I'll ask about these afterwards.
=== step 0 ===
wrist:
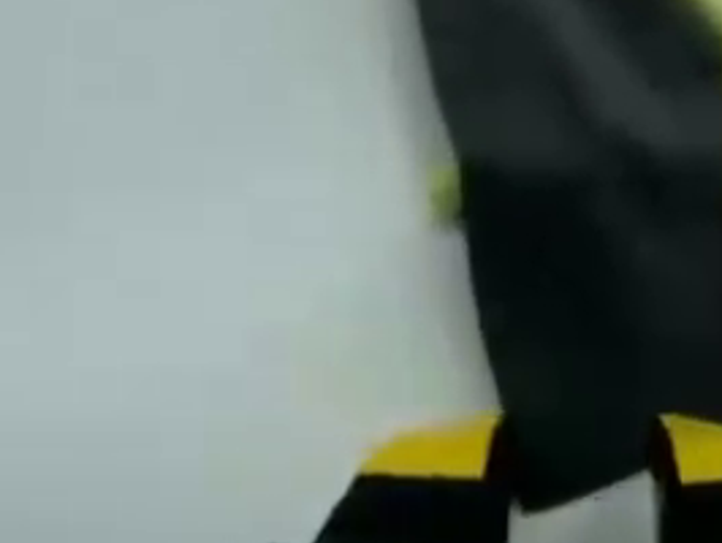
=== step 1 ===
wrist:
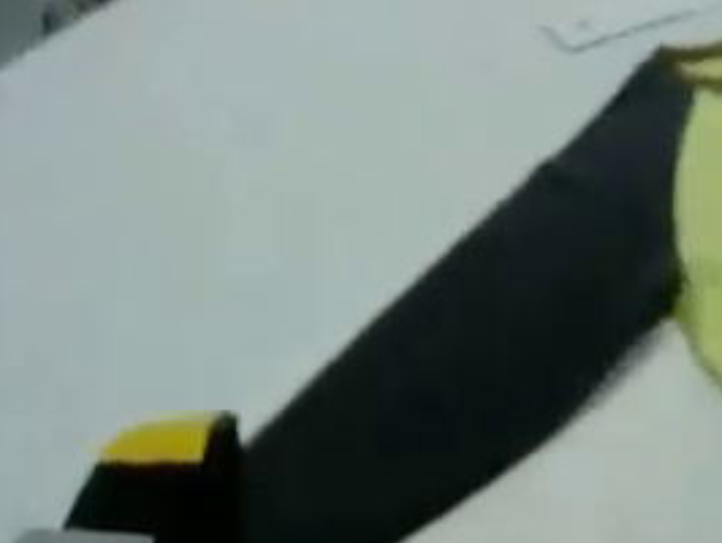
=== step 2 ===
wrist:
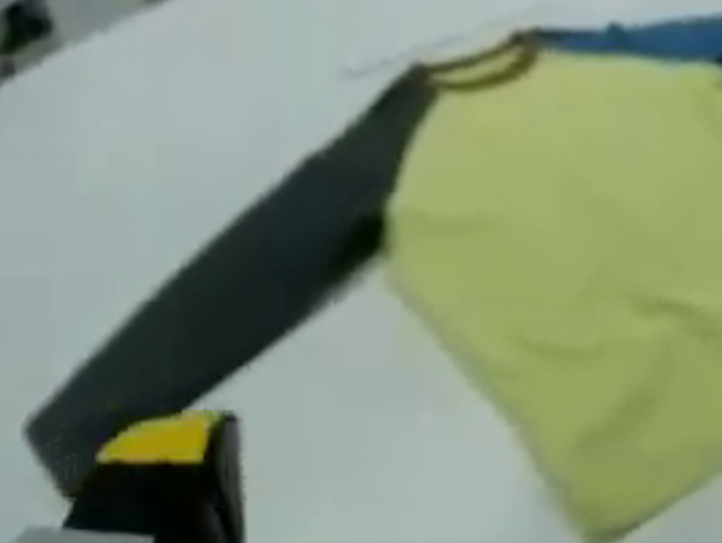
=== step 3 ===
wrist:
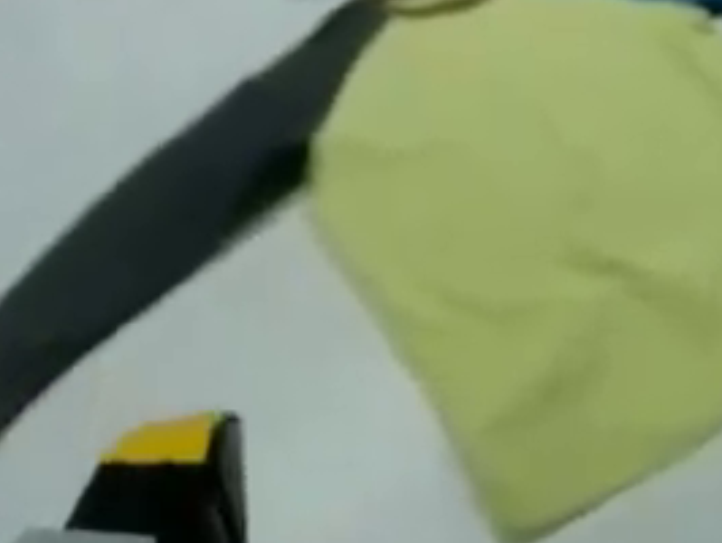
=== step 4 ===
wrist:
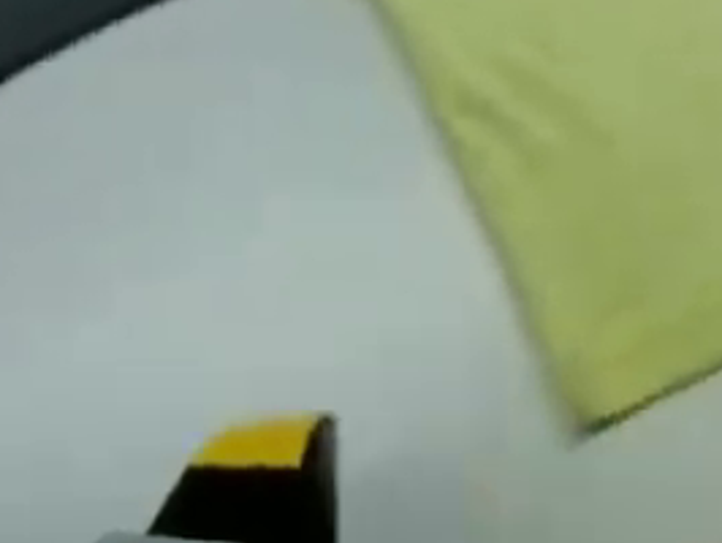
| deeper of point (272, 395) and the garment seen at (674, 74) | the garment seen at (674, 74) |
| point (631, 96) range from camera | 195 mm |
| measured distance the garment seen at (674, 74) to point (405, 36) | 112 mm |
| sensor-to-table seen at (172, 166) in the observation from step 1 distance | 493 mm |
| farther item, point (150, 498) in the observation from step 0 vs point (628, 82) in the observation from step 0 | point (628, 82) in the observation from step 0 |
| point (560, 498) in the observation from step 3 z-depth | 209 mm |
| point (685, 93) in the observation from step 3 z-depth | 335 mm |
